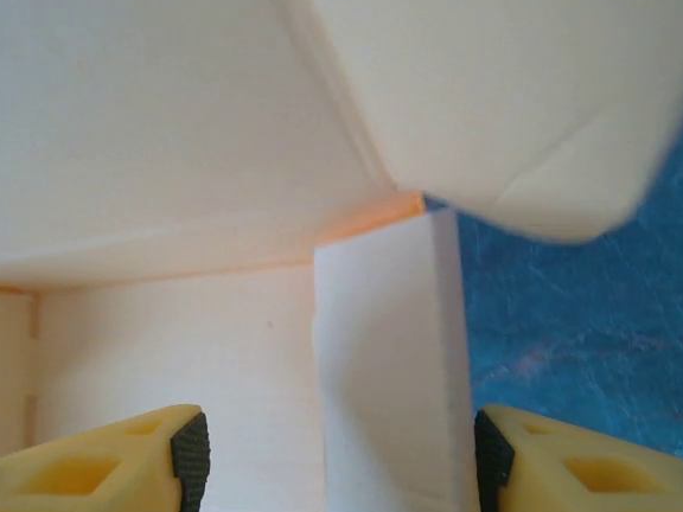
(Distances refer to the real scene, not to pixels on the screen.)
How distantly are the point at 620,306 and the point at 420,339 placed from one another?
0.481 ft

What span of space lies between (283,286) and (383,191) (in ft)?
0.191

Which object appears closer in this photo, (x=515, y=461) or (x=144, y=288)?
(x=515, y=461)

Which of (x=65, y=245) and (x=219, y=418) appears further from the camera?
(x=219, y=418)

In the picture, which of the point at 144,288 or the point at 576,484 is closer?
the point at 576,484

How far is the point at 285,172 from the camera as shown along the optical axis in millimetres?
76

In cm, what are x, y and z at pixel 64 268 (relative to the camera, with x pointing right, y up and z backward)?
(-7.8, -0.4, -12.9)

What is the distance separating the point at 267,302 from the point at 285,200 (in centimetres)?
5.4

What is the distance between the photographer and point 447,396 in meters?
0.073

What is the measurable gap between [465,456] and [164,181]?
68mm

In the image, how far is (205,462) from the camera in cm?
9.3

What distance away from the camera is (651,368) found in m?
0.171

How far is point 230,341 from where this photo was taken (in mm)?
135

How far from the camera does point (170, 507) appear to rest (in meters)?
0.075

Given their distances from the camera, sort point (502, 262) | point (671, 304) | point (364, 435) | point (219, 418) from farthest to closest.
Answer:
point (502, 262)
point (671, 304)
point (219, 418)
point (364, 435)

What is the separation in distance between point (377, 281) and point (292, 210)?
2.1 centimetres

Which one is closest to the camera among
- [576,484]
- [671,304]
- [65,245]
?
[576,484]

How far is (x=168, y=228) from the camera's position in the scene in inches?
3.97

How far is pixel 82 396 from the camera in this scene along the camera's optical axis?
0.489ft

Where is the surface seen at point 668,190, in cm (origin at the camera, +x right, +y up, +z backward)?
(12.9, 2.6, -18.2)

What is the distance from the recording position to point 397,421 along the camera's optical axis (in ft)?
0.257

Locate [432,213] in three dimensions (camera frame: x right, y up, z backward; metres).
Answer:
(0.015, 0.007, -0.078)

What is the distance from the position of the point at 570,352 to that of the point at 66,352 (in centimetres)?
19.3
